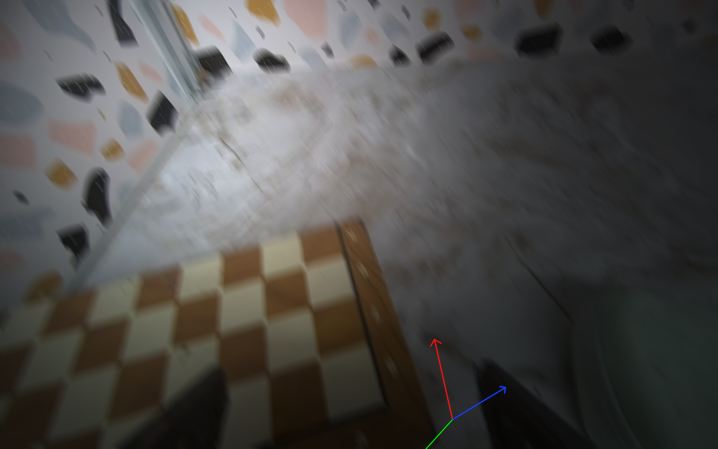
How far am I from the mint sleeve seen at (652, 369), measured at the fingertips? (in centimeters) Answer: 12.9cm.
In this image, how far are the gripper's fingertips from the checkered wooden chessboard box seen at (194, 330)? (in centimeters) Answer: 9.9cm.
